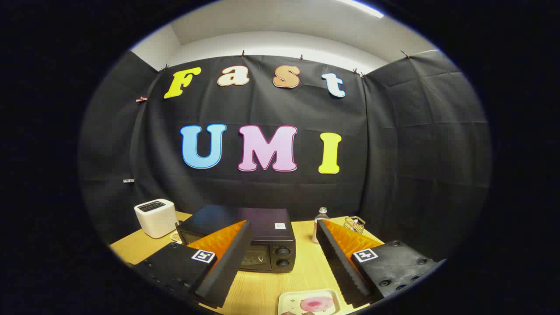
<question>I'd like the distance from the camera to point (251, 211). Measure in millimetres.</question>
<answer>461</answer>
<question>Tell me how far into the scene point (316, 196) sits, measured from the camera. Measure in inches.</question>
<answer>35.7</answer>
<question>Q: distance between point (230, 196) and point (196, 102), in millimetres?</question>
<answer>764</answer>
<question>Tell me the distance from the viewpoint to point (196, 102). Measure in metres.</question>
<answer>0.764</answer>
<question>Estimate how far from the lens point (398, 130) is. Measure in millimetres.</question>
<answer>747</answer>
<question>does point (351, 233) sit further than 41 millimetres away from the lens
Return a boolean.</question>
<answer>True</answer>
